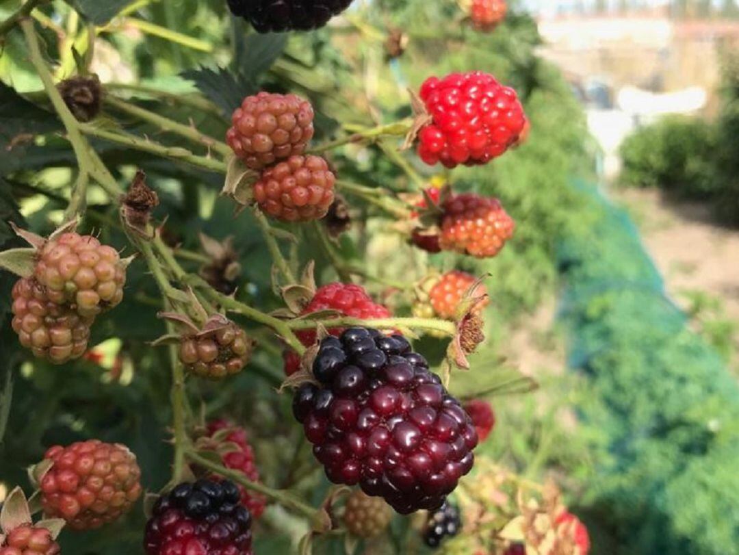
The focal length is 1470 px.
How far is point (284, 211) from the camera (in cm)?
23.1
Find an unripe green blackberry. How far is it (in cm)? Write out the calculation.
Position in the image: (81, 274)
Opposite edges: (38, 250), (122, 295)
Apparent size = √((122 - 38)² + (295 - 250)²) = 95 px
Actual size ≈ 1.3 cm
Distance from the camera = focal length × actual size / apparent size = 1470 × 1.3 / 95 = 20.1 cm
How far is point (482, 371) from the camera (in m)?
0.321
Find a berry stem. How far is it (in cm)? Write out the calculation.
Position in the image: (378, 324)
Opposite edges: (287, 321), (455, 326)
Apparent size = √((455 - 287)² + (326 - 321)²) = 168 px
Actual size ≈ 2.6 cm
Distance from the camera = focal length × actual size / apparent size = 1470 × 2.6 / 168 = 22.8 cm
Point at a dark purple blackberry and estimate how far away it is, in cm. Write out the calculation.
Position in the image: (384, 420)
Opposite edges: (319, 350), (449, 491)
Apparent size = √((449 - 319)² + (491 - 350)²) = 192 px
Actual size ≈ 2.8 cm
Distance from the camera = focal length × actual size / apparent size = 1470 × 2.8 / 192 = 21.4 cm
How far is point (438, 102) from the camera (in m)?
0.279
